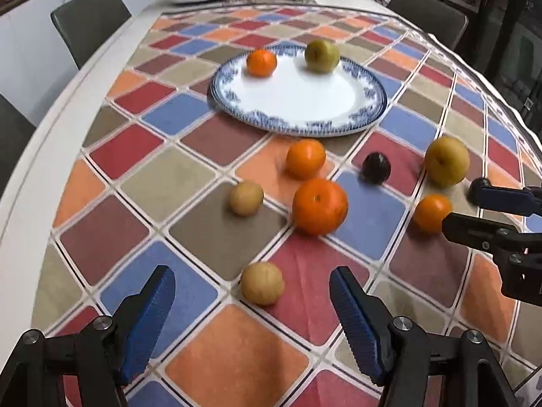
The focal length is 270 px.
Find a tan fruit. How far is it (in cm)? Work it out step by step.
Position in the image: (261, 279)
Edge pixels: (240, 284), (284, 284)
Span in pixels = 284 − 240 = 44 px
Physical span ≈ 2.7 cm
Depth = focal length × physical span ÷ span in pixels = 270 × 2.7 ÷ 44 = 16.6 cm
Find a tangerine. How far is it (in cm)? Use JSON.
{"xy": [261, 63], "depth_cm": 31.1}
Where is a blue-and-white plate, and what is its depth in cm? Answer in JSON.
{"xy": [297, 101], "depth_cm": 29.6}
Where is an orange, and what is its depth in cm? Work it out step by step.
Position in the image: (319, 206)
Edge pixels: (320, 178), (320, 235)
Span in pixels = 235 − 178 = 57 px
Physical span ≈ 4.0 cm
Depth = focal length × physical span ÷ span in pixels = 270 × 4.0 ÷ 57 = 18.9 cm
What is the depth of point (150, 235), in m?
0.201
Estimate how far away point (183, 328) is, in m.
0.160
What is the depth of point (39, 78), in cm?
75.5
